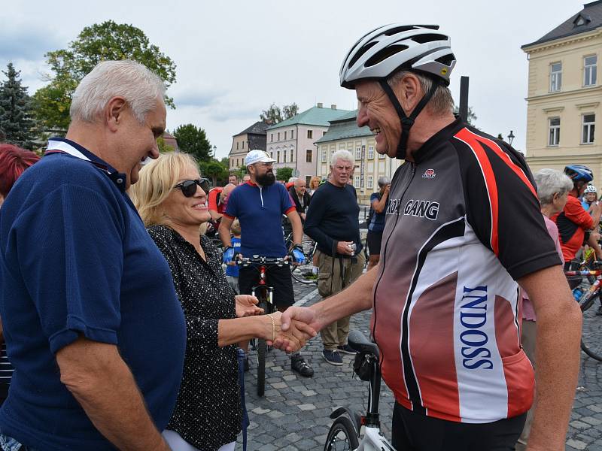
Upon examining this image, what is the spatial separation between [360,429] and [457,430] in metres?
1.13

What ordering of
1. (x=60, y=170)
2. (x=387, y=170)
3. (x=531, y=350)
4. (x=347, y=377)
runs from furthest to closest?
(x=387, y=170) → (x=347, y=377) → (x=531, y=350) → (x=60, y=170)

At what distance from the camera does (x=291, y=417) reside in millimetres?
4438

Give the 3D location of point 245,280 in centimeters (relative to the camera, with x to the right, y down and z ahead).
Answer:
(-64, 64, 584)

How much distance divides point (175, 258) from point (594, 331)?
665 centimetres

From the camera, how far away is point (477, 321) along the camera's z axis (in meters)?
1.67

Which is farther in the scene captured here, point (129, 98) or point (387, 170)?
point (387, 170)

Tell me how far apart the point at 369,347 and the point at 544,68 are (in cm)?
4580

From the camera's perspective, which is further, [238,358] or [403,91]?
[238,358]

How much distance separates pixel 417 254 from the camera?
5.76 ft

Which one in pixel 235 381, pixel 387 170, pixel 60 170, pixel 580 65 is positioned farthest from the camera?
pixel 387 170

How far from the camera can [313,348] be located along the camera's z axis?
6.46 metres

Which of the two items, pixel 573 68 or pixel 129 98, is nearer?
pixel 129 98

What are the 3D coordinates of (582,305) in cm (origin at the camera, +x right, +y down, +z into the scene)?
(378, 108, 680)

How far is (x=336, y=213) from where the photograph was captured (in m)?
6.25

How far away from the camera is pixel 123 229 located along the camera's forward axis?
146 cm

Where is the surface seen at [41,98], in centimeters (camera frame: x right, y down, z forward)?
(-1898, -931, 3703)

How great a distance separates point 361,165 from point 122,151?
60.7m

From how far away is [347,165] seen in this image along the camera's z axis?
6270mm

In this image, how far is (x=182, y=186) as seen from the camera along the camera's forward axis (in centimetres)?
297

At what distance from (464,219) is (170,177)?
185cm

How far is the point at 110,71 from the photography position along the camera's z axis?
159 cm

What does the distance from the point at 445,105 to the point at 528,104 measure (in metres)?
45.5
